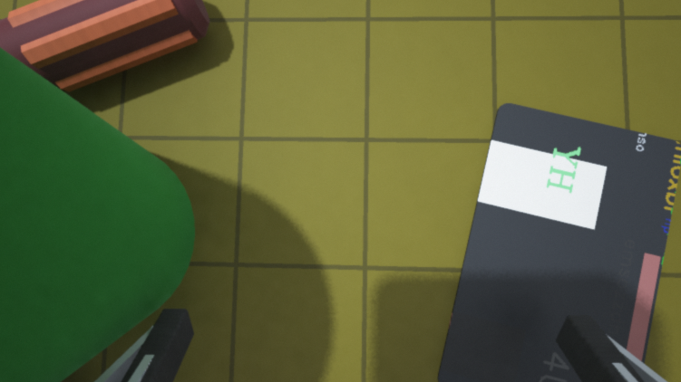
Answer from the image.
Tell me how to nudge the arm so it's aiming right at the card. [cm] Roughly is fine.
right: 5 cm and up: 1 cm
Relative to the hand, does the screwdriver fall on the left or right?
left
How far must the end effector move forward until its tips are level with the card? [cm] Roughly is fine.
about 2 cm
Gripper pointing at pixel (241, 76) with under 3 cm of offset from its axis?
no
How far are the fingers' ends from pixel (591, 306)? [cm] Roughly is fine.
about 6 cm
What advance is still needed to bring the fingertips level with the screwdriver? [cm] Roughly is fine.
about 4 cm
